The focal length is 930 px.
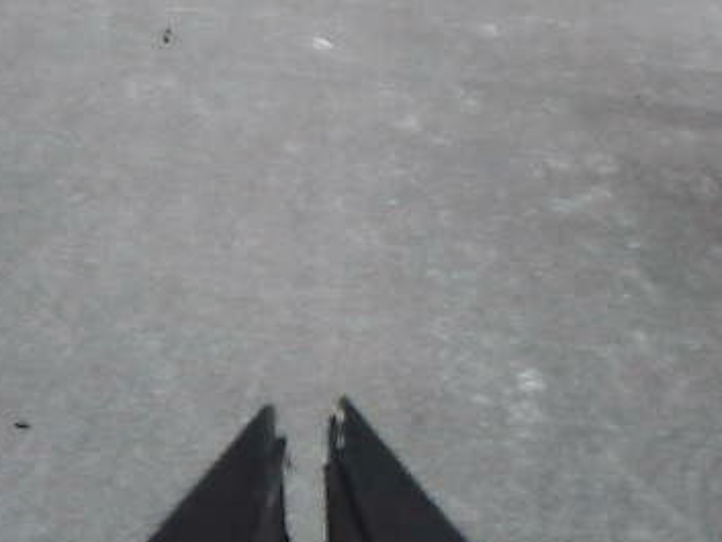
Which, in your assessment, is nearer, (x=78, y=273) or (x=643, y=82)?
(x=78, y=273)

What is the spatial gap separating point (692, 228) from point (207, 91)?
0.214 meters

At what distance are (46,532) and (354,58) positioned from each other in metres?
0.298

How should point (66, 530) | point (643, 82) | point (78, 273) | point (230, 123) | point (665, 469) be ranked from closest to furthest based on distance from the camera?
point (66, 530), point (665, 469), point (78, 273), point (230, 123), point (643, 82)

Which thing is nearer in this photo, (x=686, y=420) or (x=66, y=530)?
(x=66, y=530)

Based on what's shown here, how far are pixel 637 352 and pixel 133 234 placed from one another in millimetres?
177

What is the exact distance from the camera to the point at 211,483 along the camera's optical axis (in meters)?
0.104

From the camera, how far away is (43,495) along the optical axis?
236 mm

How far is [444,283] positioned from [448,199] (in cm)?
5.3

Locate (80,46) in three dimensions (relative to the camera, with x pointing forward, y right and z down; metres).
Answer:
(0.426, -0.132, -0.106)

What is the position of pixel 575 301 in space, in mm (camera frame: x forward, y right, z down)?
(335, 76, 11)

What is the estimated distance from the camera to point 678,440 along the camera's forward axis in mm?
291

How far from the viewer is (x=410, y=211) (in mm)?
362

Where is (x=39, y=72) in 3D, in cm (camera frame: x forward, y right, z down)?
(40.0, -14.2, -8.8)

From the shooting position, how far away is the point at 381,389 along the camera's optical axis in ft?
0.937

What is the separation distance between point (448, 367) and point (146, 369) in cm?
9.4

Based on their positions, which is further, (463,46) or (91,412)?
(463,46)

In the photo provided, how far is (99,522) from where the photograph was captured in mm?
233

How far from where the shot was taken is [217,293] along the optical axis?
0.306 m

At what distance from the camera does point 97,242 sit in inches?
12.48

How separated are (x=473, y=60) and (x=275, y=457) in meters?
0.396

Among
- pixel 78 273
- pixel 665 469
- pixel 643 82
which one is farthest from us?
pixel 643 82

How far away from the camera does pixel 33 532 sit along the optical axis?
22.8 cm
